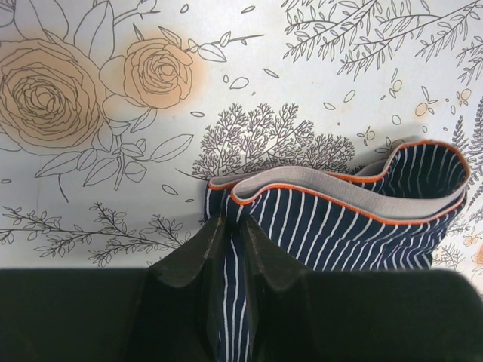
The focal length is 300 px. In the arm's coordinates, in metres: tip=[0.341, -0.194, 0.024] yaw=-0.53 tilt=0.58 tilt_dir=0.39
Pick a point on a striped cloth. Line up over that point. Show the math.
Striped cloth: pixel (381, 218)
Spot straight below the gripper: (232, 219)
Error right in the image: about 0.072 m
Error up in the image: about -0.001 m
Image right, in the arm's axes = (cos(yaw), sin(yaw)) = (cos(-0.53), sin(-0.53)) = (0.863, -0.506)
Image up, in the arm's axes = (-sin(yaw), cos(yaw)) = (0.506, 0.863)
Move = error right * image right + error up * image up = 0.072 * (0.863, -0.506) + (-0.001) * (0.506, 0.863) = (0.062, -0.037) m
Target = tip + move = (0.341, -0.194) + (0.062, -0.037) = (0.403, -0.231) m
Length of the move = sqrt(0.062^2 + (-0.037)^2) = 0.072 m
Already lined up (within 0.02 m)? 0.072 >= 0.02, so no
